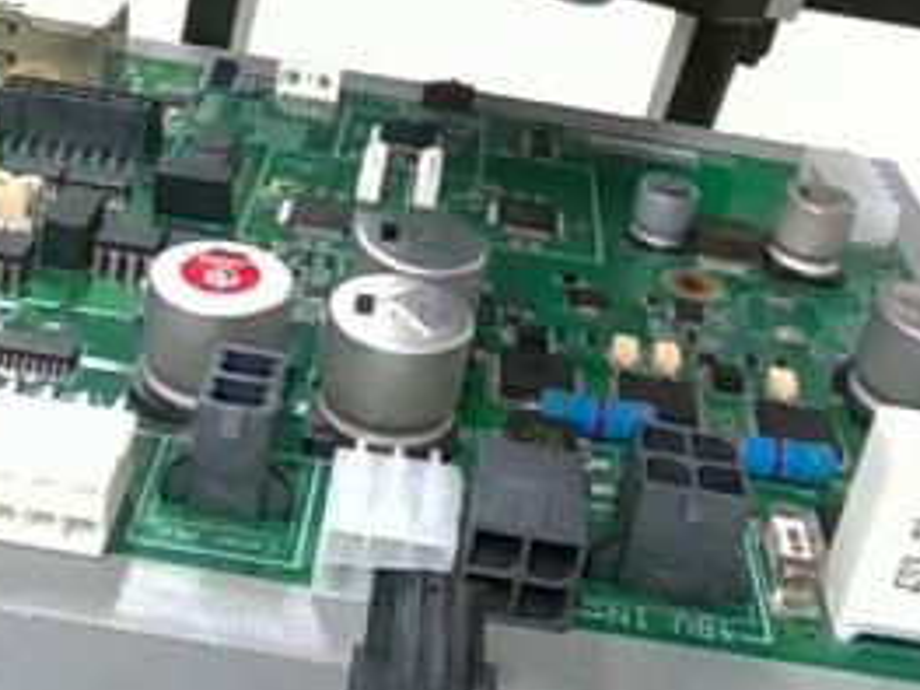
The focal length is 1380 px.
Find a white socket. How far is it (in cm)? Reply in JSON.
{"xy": [400, 520], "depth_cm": 14.2}
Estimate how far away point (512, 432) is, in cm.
16.7
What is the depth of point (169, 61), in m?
0.261
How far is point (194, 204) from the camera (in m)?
0.207
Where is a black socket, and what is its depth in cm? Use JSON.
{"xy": [529, 527], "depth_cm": 13.8}
